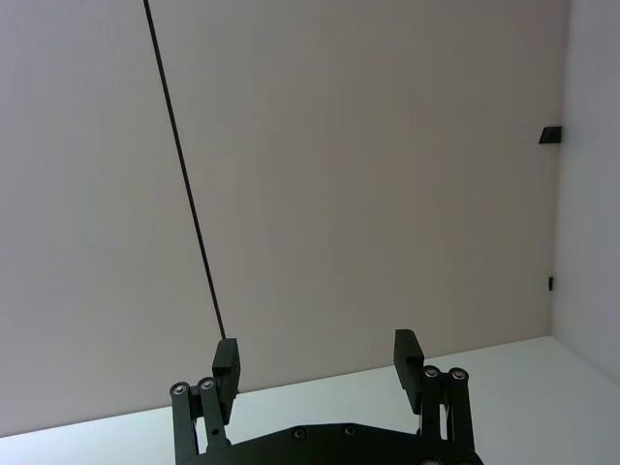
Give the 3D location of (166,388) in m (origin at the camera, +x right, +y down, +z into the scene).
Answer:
(-0.175, 0.192, 0.467)

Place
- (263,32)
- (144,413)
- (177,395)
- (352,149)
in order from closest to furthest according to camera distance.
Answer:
(177,395), (263,32), (352,149), (144,413)

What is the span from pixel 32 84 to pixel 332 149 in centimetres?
30.0

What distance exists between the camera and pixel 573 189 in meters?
0.427

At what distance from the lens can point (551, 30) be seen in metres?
0.396

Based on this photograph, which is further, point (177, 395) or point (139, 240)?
point (139, 240)

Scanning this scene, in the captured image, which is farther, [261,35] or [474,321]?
[474,321]

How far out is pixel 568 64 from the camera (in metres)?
0.406

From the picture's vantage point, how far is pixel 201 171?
1.314 feet

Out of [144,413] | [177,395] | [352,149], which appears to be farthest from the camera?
[144,413]

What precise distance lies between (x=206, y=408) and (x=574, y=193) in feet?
1.494

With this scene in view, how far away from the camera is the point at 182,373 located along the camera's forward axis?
0.463 meters

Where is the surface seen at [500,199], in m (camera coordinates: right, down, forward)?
(0.224, -0.040, 0.442)

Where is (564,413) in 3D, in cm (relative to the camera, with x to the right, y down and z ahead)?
(27.4, 19.3, 40.4)

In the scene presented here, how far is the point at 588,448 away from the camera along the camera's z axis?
37.0cm

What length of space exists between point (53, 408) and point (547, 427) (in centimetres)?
56.1

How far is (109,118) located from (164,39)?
9.5 centimetres

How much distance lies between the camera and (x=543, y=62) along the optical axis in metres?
0.404

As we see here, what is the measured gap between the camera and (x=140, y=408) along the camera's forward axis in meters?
0.471

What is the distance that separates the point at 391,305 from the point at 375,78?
261 mm

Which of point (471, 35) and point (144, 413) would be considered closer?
point (471, 35)

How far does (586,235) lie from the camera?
1.379ft

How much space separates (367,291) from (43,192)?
36.9cm
